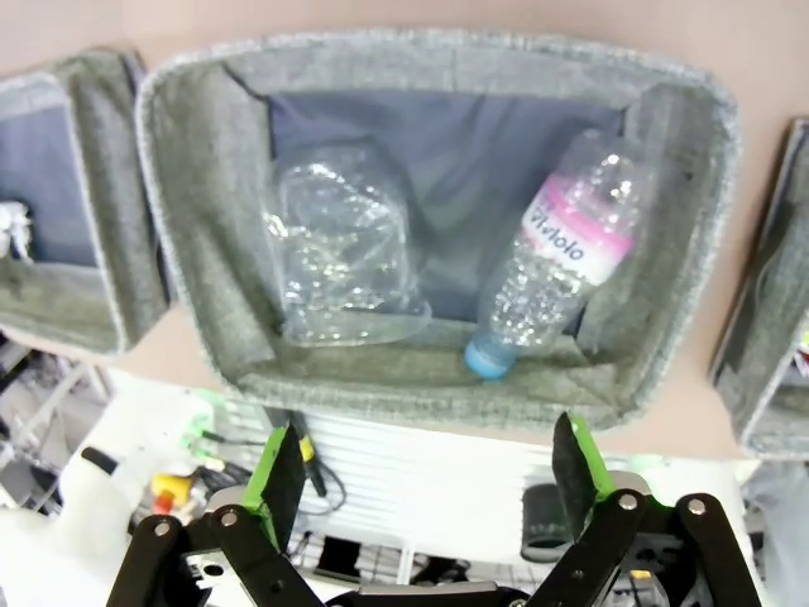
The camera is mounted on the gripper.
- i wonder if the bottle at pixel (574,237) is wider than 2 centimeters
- Yes.
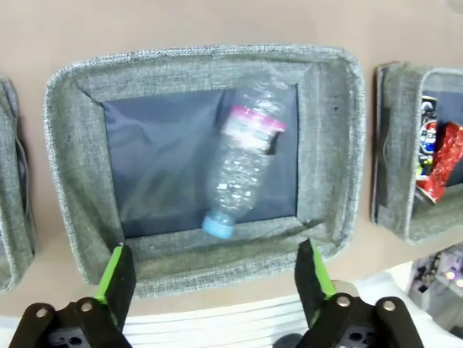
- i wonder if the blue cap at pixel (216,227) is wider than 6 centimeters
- No.
